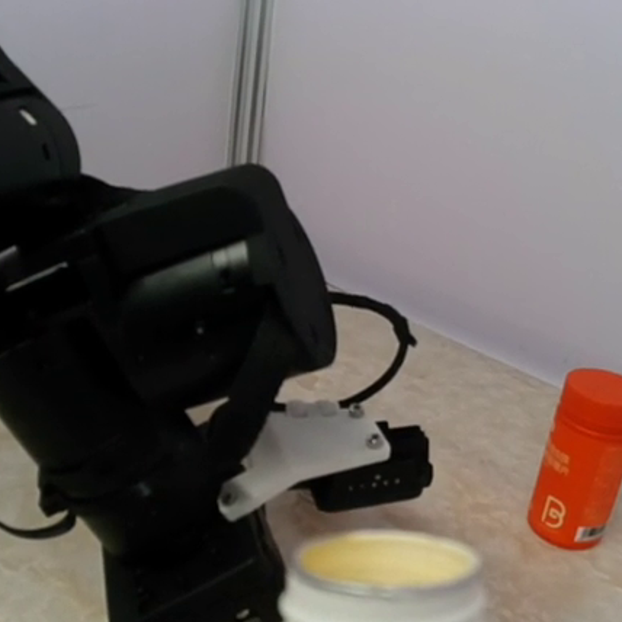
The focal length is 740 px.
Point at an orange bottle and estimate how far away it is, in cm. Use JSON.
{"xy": [600, 410], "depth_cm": 42.0}
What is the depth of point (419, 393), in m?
0.640
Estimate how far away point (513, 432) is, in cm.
59.8
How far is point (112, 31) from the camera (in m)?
0.771
